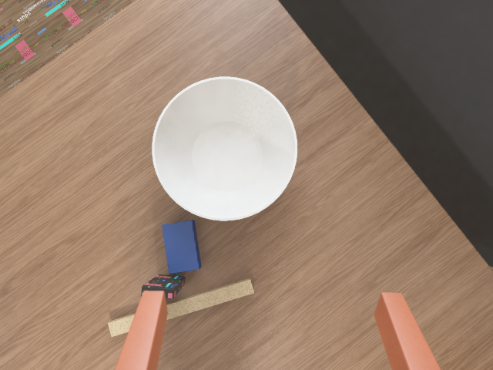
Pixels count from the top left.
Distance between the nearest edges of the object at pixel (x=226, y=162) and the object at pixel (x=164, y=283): 91mm
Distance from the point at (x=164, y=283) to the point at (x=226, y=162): 186mm
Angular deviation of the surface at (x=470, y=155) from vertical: 0°
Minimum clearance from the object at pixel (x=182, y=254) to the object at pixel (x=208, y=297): 35mm
